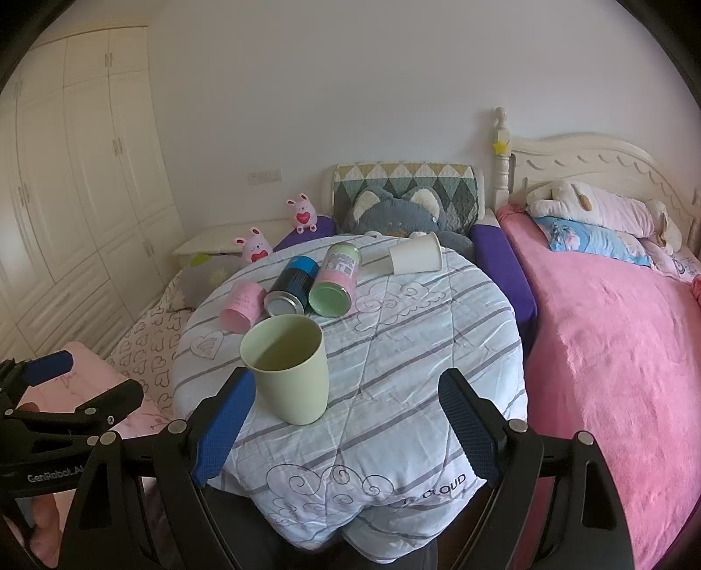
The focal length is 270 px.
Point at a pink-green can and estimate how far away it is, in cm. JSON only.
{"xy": [332, 293], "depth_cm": 39.3}
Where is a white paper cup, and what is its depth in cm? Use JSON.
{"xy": [417, 254], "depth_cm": 45.2}
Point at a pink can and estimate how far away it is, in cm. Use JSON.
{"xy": [242, 311], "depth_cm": 37.9}
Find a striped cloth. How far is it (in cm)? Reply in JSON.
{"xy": [383, 470], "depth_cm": 21.7}
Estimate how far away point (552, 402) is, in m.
0.44
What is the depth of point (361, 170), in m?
1.18
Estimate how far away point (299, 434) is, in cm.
25.6
